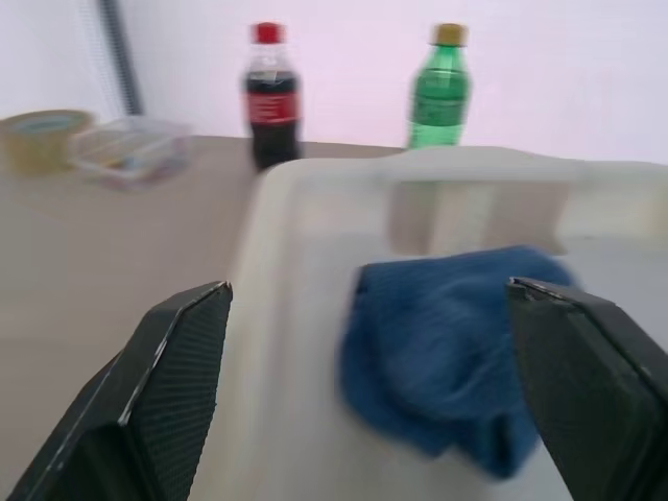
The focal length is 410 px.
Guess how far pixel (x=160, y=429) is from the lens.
64 millimeters, roughly.
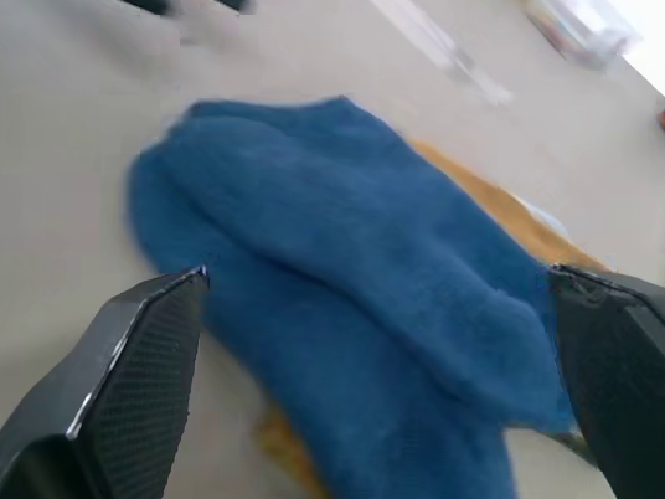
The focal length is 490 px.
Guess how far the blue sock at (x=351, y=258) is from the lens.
164 millimeters, roughly.
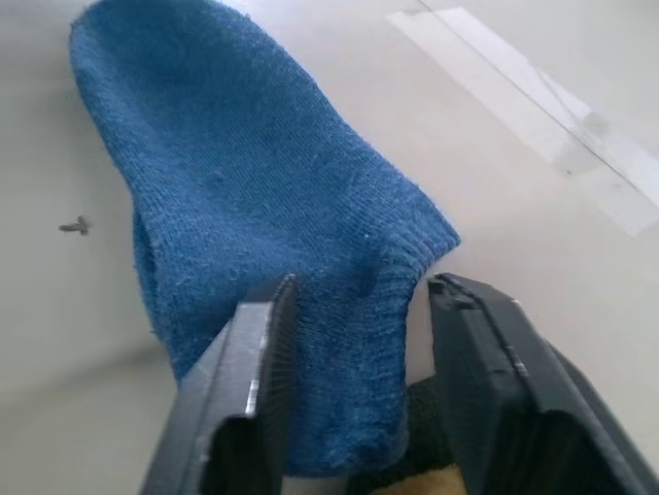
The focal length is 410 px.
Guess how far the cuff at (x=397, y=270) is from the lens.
100 millimeters, roughly.
